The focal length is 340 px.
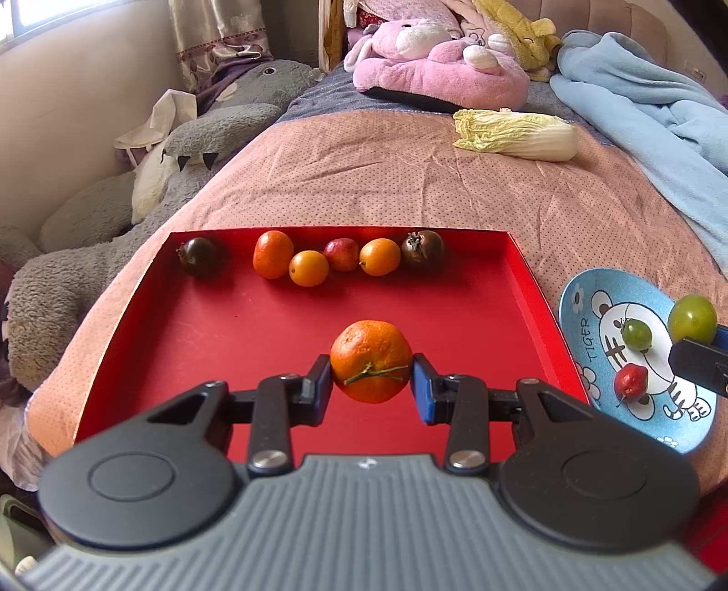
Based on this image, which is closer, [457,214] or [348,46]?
[457,214]

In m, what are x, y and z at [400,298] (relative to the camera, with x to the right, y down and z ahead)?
(0.026, 0.016, 0.284)

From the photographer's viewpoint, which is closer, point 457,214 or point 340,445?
point 340,445

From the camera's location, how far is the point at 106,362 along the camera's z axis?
0.184m

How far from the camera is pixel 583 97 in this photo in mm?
656

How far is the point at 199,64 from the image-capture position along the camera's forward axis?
1.138 metres

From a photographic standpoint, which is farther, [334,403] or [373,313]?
[373,313]

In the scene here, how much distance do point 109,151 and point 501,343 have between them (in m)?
1.368

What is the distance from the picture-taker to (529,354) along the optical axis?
9.64 inches

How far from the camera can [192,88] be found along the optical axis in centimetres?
118.7

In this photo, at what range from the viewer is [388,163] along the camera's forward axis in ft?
1.450

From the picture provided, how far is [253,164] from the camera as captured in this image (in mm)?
439

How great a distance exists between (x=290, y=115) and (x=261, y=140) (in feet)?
0.479

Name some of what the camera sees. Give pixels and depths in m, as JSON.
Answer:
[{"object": "blue plate", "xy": [587, 314], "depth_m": 0.276}, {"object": "red tray", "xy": [150, 346], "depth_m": 0.231}]

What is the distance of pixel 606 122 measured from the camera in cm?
56.0

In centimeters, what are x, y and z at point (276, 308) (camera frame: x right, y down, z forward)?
(-7.6, 2.3, 27.1)

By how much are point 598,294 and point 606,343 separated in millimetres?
56

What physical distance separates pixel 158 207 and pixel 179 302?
635 mm
